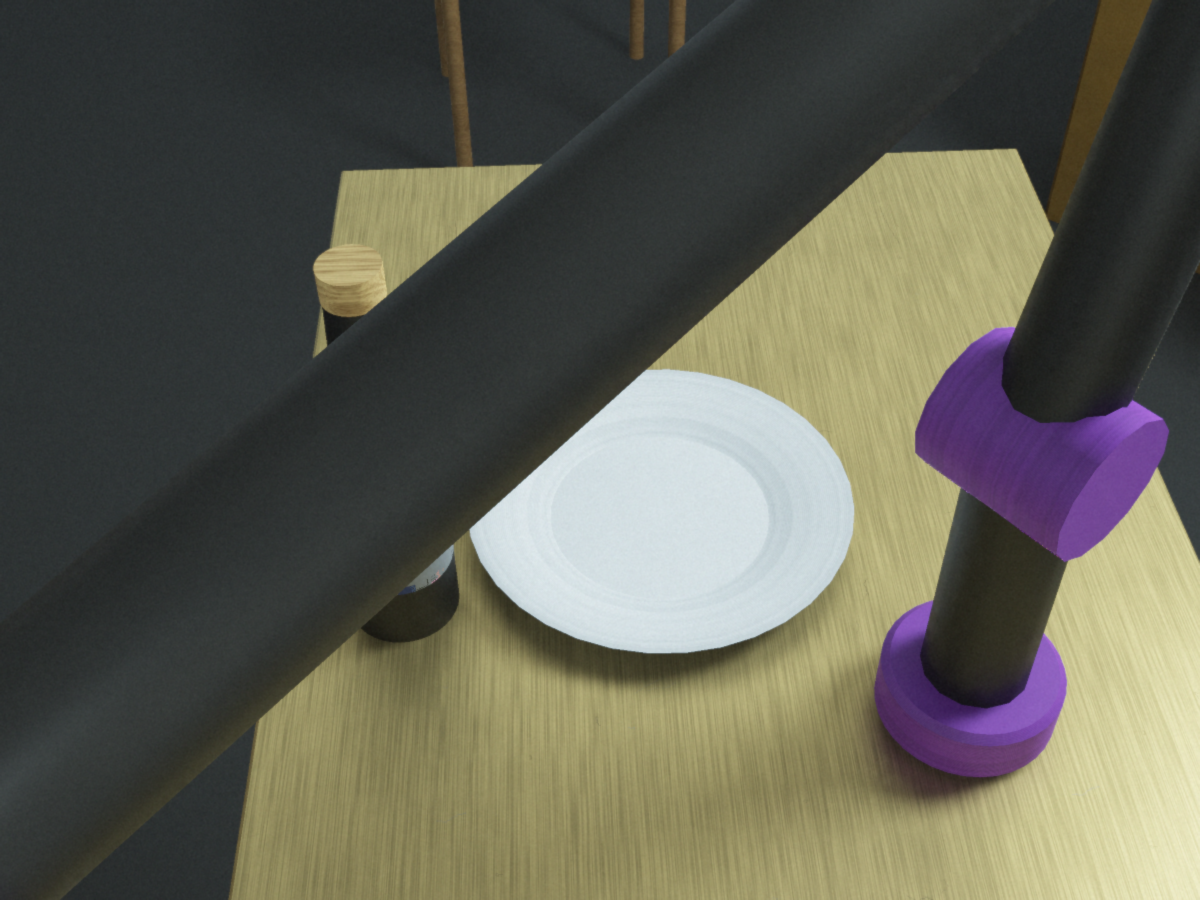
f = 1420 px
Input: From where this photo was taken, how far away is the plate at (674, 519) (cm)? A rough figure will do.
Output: 82
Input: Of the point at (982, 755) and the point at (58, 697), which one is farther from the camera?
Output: point at (982, 755)
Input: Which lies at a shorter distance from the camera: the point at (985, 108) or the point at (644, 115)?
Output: point at (644, 115)
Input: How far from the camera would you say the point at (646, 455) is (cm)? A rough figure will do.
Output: 86
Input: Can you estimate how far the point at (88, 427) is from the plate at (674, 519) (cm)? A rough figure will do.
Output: 154
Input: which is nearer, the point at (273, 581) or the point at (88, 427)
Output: point at (273, 581)
